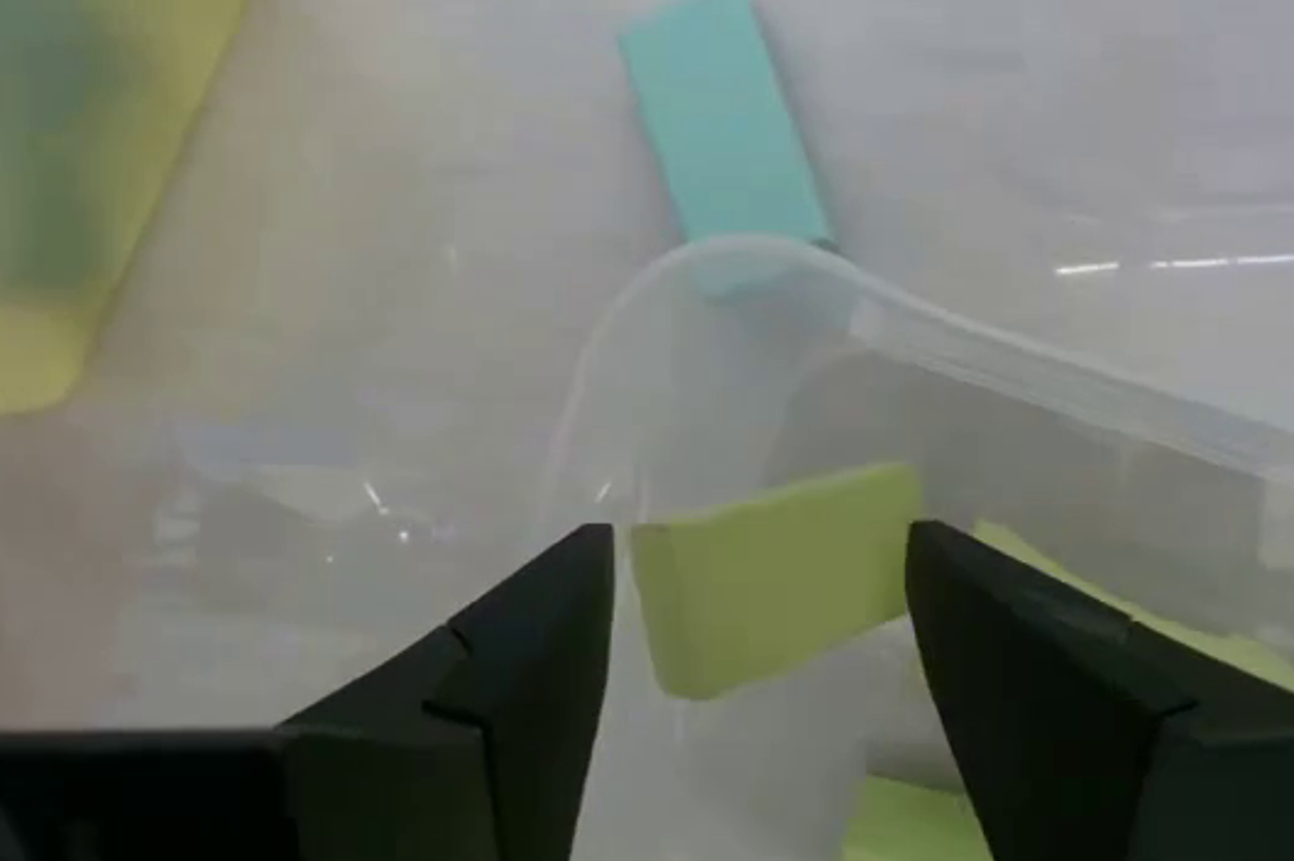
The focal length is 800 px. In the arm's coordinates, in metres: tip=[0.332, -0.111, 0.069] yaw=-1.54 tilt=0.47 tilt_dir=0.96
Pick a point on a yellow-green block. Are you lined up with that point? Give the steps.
Yellow-green block: pixel (774, 578)
Spot straight below the gripper: (784, 565)
Gap right in the image: about -0.002 m
Gap up in the image: about -0.002 m
Image right, in the arm's axes = (cos(yaw), sin(yaw)) = (cos(-1.54), sin(-1.54)) = (0.031, -1.000)
Image up, in the arm's axes = (-sin(yaw), cos(yaw)) = (1.000, 0.031)
Move = gap right * image right + gap up * image up = -0.002 * (0.031, -1.000) + (-0.002) * (1.000, 0.031) = (-0.002, 0.002) m
New position = tip + move = (0.332, -0.111) + (-0.002, 0.002) = (0.330, -0.109) m
Length of the move = sqrt((-0.002)^2 + 0.002^2) = 0.003 m
Lined up (within 0.02 m)? 0.003 < 0.02, so yes
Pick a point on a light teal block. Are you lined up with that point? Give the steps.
Light teal block: pixel (722, 116)
Spot straight below the gripper: (784, 565)
Gap right in the image: about -0.033 m
Gap up in the image: about 0.082 m
Image right, in the arm's axes = (cos(yaw), sin(yaw)) = (cos(-1.54), sin(-1.54)) = (0.031, -1.000)
Image up, in the arm's axes = (-sin(yaw), cos(yaw)) = (1.000, 0.031)
Move = gap right * image right + gap up * image up = -0.033 * (0.031, -1.000) + 0.082 * (1.000, 0.031) = (0.081, 0.036) m
New position = tip + move = (0.332, -0.111) + (0.081, 0.036) = (0.413, -0.075) m
Length of the move = sqrt(0.081^2 + 0.036^2) = 0.089 m
Lined up (within 0.02 m)? 0.089 >= 0.02, so no
